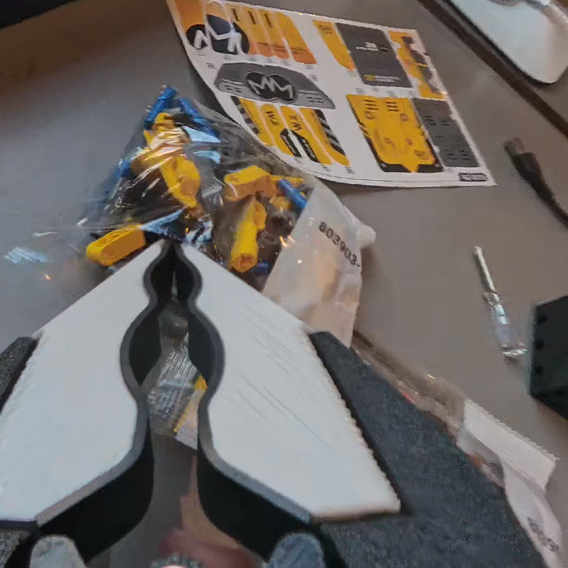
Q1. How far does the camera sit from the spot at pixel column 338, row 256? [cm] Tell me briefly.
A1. Roughly 19.8 cm.

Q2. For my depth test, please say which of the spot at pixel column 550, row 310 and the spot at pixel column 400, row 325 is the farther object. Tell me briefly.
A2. It's the spot at pixel column 550, row 310.

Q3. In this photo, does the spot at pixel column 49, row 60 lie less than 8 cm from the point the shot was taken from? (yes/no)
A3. no

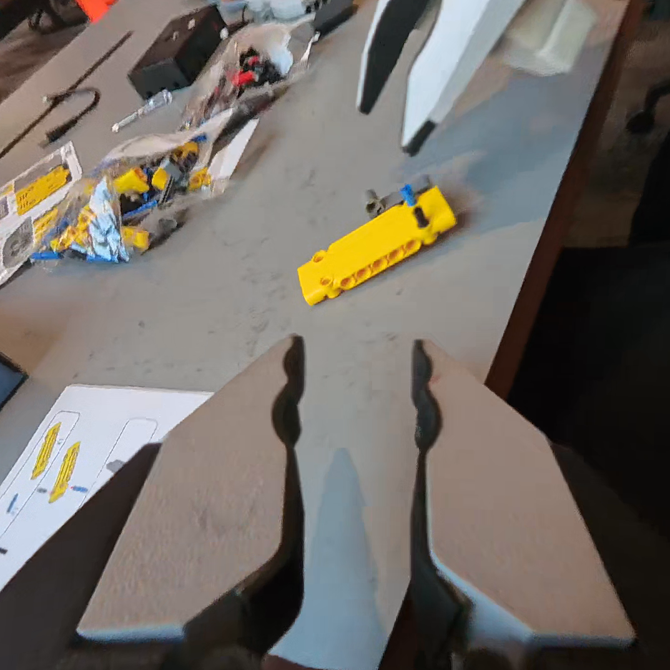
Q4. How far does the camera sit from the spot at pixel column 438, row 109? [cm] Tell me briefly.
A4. Roughly 19.8 cm.

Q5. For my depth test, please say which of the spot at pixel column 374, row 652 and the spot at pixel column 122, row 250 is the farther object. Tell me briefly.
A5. It's the spot at pixel column 122, row 250.

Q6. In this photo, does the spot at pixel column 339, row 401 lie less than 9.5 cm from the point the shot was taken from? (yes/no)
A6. no

